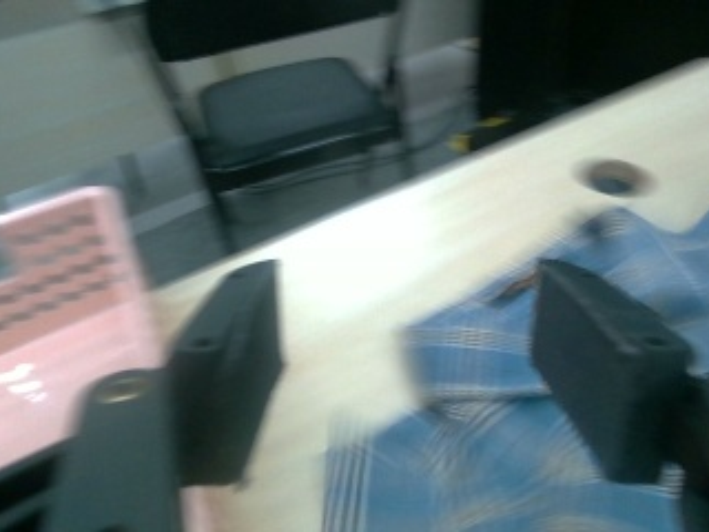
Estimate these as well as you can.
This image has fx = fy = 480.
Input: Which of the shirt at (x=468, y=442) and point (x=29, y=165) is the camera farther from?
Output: point (x=29, y=165)
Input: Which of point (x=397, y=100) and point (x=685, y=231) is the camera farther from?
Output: point (x=397, y=100)
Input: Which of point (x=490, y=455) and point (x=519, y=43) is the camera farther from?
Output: point (x=519, y=43)
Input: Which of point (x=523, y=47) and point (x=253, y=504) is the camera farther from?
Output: point (x=523, y=47)
